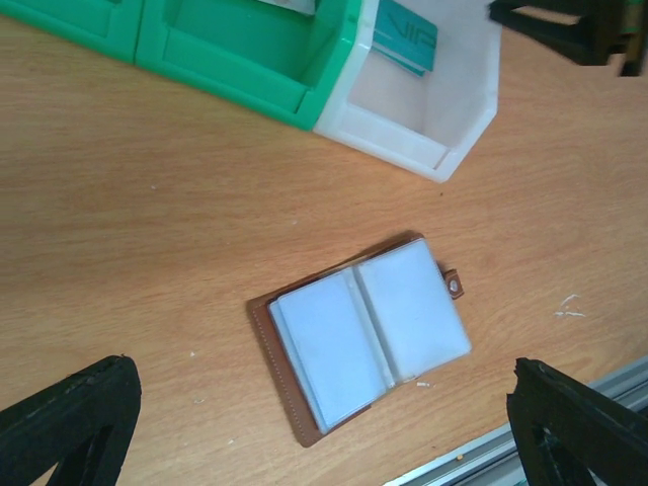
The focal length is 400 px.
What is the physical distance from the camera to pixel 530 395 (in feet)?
0.28

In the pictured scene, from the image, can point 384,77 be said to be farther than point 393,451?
Yes

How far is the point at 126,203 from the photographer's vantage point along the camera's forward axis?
251mm

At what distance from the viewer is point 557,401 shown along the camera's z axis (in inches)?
2.93

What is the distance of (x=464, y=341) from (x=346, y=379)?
97 mm

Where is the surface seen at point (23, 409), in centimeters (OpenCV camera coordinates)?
(-5.1, 2.9, 6.7)

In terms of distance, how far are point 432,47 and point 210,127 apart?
0.750 ft

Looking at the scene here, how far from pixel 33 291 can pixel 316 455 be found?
20.5 centimetres

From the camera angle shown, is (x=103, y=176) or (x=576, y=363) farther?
(x=576, y=363)

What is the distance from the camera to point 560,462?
0.261ft

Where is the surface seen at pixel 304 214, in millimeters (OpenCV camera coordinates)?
(-12, -19, 299)

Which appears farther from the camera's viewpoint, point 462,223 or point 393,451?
point 462,223

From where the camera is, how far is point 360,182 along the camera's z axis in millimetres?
325

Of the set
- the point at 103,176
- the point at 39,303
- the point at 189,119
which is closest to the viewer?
the point at 39,303

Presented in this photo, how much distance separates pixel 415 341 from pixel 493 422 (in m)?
0.12

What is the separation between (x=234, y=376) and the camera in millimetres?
258

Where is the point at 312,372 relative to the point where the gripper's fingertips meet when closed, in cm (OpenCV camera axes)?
(-0.6, 5.6, 17.4)

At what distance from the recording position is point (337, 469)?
275 millimetres

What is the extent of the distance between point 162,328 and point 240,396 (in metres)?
0.07

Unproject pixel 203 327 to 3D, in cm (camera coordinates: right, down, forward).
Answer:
(-7.6, 5.7, 25.6)

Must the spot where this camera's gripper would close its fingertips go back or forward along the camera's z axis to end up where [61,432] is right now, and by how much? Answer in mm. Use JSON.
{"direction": "back", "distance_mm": 27}

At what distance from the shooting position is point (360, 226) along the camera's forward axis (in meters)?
0.32

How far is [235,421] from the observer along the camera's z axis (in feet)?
0.83

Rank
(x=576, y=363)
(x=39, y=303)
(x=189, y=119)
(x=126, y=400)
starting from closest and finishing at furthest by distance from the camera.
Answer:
(x=126, y=400), (x=39, y=303), (x=189, y=119), (x=576, y=363)

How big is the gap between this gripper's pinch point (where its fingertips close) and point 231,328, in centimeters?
18.0

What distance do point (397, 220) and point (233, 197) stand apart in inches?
5.40

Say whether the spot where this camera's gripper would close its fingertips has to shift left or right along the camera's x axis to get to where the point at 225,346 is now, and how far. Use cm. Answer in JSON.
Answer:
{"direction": "left", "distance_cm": 6.3}
